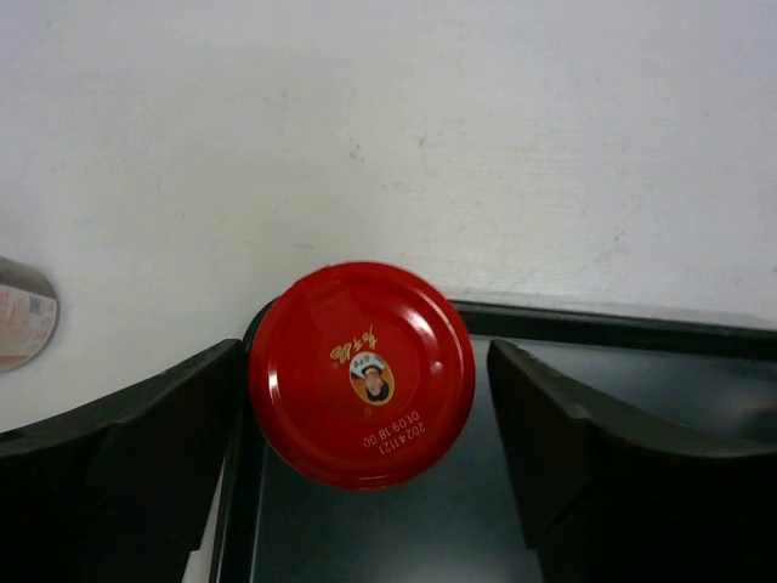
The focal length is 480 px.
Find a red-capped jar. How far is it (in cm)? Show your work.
Position in the image: (362, 363)
Endpoints: (361, 262), (361, 488)
Size in the image = 488 - 262 = 226 px
Physical size ≈ 6.5 cm
Depth = focal length · physical size / size in the image = 480 · 6.5 / 226 = 13.8 cm
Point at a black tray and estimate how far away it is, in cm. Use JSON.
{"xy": [446, 527], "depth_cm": 25.7}
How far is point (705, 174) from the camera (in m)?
0.304
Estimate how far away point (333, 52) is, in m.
0.306
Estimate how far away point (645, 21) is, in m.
0.323
